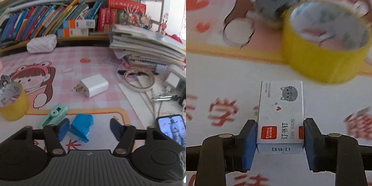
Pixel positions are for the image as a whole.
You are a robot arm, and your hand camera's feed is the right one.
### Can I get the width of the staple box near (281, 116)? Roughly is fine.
Approx. 3cm

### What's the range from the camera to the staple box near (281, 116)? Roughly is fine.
Approx. 14cm

